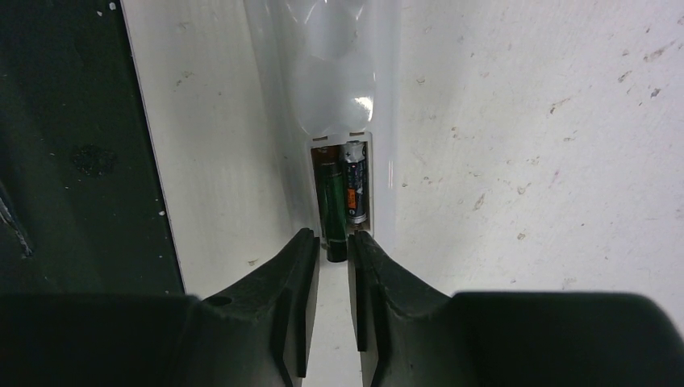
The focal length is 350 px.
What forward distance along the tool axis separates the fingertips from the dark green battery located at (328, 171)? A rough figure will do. 1 centimeter from the fingertips.
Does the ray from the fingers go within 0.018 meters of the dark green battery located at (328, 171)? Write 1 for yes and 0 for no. 0
